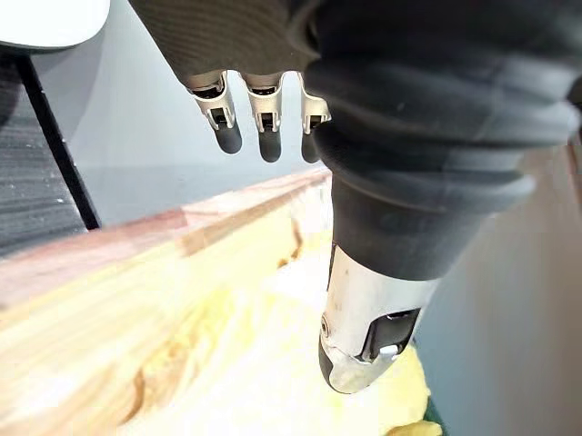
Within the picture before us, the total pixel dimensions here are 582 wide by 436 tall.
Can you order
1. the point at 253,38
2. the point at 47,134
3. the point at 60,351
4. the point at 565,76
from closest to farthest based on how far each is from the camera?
the point at 565,76
the point at 253,38
the point at 60,351
the point at 47,134

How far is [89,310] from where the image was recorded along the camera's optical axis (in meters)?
0.13

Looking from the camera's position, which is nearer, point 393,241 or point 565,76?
point 565,76

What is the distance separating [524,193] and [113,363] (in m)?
0.17

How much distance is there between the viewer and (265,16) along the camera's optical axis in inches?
2.40

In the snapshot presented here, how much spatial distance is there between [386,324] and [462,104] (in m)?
0.07

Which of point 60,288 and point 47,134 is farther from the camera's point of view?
point 47,134

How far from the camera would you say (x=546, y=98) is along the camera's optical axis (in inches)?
1.88

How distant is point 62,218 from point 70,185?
0.287ft

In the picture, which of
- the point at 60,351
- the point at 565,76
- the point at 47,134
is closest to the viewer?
the point at 565,76

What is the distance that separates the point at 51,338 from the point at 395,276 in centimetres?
14.5

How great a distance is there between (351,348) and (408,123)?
0.08 metres

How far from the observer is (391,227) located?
69 mm

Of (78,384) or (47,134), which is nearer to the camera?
(78,384)

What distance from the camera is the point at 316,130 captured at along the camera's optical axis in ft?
0.23

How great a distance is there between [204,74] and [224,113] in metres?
0.05

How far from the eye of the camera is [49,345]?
0.386 feet

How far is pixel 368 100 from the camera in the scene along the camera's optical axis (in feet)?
0.18

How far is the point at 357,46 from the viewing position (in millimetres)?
53

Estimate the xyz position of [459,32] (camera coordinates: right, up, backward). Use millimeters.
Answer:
(26, 31, -44)

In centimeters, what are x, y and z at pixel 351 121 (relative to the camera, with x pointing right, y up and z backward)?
(1.2, 2.3, -6.1)

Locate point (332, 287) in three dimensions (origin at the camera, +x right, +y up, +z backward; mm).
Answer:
(12, -22, -97)

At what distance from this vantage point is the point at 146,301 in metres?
0.16
